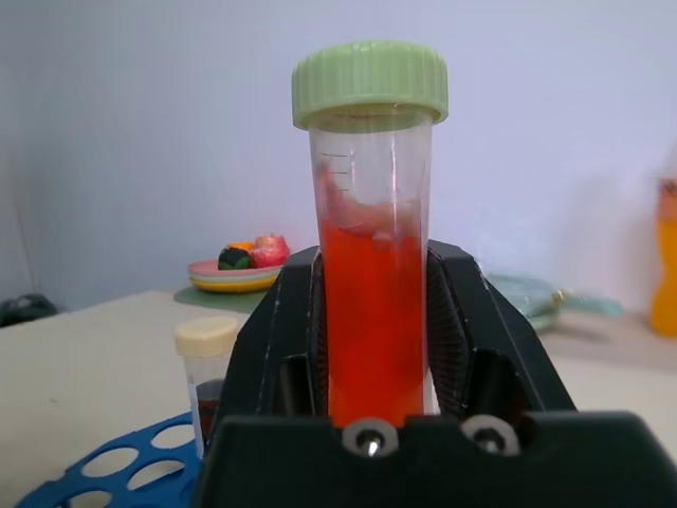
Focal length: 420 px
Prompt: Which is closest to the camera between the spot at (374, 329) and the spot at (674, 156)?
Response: spot at (374, 329)

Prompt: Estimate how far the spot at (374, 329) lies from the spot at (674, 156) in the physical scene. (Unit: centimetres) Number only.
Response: 57.4

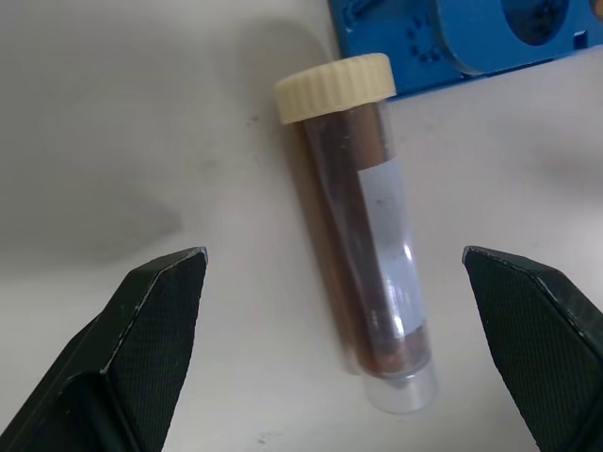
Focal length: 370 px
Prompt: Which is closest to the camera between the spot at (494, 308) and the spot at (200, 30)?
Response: spot at (494, 308)

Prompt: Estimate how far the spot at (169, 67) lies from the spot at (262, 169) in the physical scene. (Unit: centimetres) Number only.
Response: 4.1

